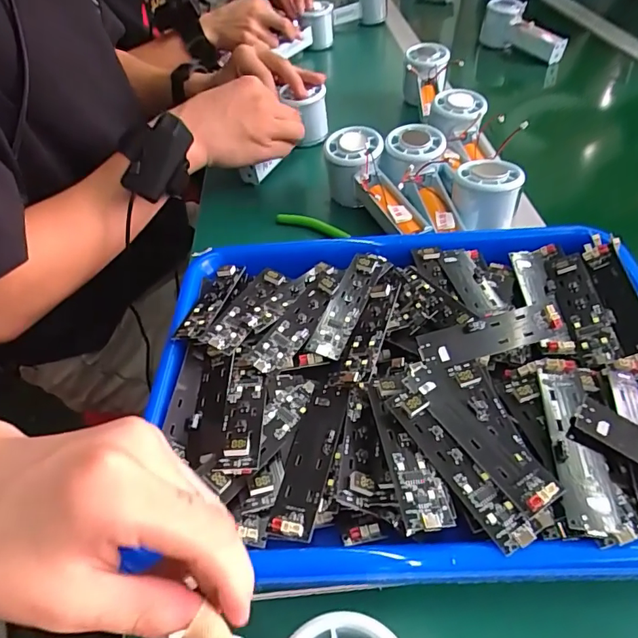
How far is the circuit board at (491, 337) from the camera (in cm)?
29.8
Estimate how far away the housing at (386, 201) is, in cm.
46.8
